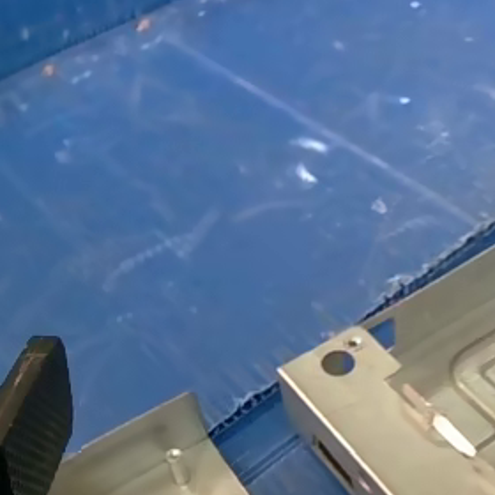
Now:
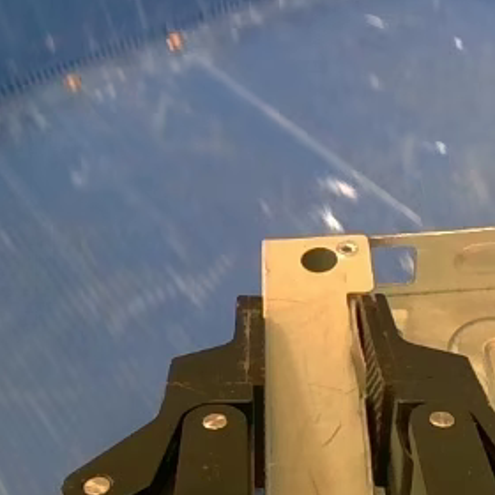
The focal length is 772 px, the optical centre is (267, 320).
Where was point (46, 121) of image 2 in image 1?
[27, 106]
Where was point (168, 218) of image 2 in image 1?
[152, 186]
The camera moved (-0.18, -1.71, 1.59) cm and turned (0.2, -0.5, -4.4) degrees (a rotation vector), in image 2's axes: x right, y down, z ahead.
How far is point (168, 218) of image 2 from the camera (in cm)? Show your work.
Same point in image 1: (152, 186)
Lens distortion: small
With the camera's turn undone = (152, 186) rotated by (-0.2, 0.5, 4.4) degrees = (169, 181)
Shift in y = 181 - 218 = -37 px
Pixels from centre = 181 - 320 = -139 px
Depth = (focal length * move down - pixels from centre * move ahead) / shift = (772 * (-1.71) - (-139) * 1.59) / (-37) = (-1320.12 - (-221.01)) / (-37) = -1099.11 / (-37) = 29.7 cm
